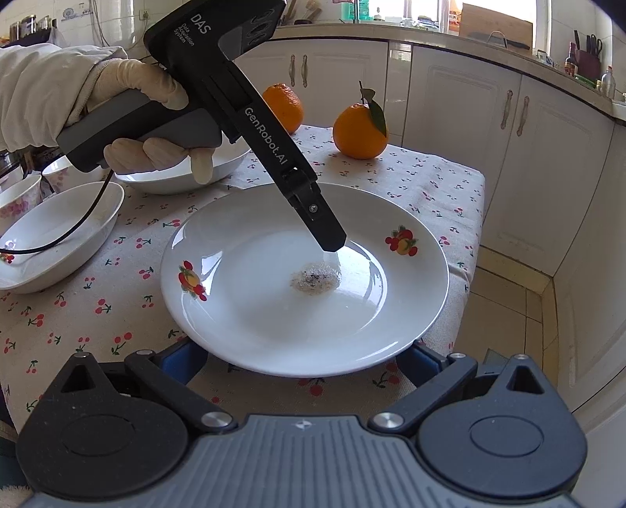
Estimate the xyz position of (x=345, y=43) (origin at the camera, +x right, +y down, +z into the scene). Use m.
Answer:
(0.155, -0.835, 0.831)

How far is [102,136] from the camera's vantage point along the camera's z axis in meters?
0.15

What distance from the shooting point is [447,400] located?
0.219 feet

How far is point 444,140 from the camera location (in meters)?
0.87

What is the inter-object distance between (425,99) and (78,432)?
1.10m

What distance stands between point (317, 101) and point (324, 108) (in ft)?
0.14

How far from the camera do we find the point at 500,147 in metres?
0.75

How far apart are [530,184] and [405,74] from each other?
579 mm

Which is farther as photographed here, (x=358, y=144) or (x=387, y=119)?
(x=387, y=119)

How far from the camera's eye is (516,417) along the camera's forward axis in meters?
0.05

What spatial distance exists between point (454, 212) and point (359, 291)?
0.20 meters

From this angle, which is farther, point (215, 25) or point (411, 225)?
point (411, 225)

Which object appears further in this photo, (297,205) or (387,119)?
(387,119)

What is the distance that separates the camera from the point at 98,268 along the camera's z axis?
0.675ft

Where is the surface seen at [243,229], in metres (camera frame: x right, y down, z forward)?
(-0.043, -0.028, 0.206)

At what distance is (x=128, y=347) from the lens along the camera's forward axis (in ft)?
0.50

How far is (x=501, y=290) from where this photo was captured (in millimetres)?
950
